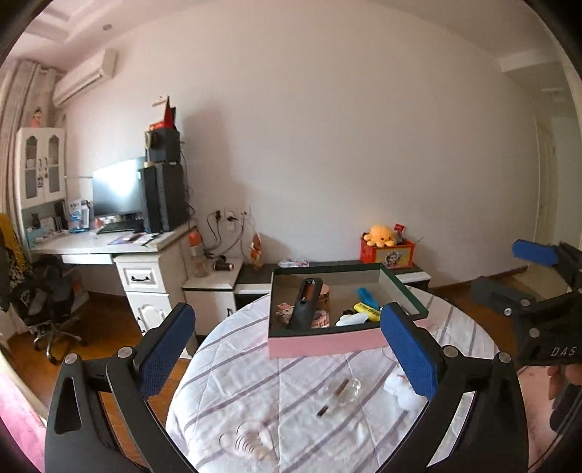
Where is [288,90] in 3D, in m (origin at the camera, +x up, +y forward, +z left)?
(0.943, 1.199, -0.022)

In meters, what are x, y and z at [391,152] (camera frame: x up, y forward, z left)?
(0.587, 1.310, -0.714)

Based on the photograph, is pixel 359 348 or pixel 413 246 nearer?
pixel 359 348

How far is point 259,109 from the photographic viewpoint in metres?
1.229

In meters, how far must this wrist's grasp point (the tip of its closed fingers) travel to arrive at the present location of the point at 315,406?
0.210

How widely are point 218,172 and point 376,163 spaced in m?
1.026

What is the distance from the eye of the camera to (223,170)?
132.1 cm

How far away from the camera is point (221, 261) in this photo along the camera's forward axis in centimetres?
131.0

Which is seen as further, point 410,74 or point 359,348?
point 410,74

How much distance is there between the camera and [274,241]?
1453mm

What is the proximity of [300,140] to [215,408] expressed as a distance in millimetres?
1362

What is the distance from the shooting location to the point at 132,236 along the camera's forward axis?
102.3 centimetres

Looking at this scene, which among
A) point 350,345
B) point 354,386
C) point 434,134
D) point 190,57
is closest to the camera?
point 354,386

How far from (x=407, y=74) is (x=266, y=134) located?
119.4 centimetres

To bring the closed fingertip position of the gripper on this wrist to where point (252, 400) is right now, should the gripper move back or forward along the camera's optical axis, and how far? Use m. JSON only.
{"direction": "forward", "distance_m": 0.110}

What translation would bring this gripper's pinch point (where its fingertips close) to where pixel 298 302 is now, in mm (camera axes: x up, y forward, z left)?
(-80, 264, -25)

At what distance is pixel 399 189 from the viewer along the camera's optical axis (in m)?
1.376

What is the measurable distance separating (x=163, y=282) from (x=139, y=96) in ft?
4.527

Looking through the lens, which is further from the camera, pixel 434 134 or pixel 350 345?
pixel 434 134

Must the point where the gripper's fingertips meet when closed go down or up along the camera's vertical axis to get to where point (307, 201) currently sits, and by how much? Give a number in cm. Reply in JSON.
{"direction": "up", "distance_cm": 27.1}

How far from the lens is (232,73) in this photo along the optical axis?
115.2cm

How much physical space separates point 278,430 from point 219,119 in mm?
1491

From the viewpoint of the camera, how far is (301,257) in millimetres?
1487

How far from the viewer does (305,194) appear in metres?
1.375

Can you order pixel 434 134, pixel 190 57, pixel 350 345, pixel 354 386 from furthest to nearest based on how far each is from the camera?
1. pixel 434 134
2. pixel 190 57
3. pixel 350 345
4. pixel 354 386

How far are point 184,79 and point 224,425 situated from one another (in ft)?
5.723

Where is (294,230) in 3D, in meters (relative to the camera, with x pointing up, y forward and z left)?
(0.059, 1.436, -0.061)
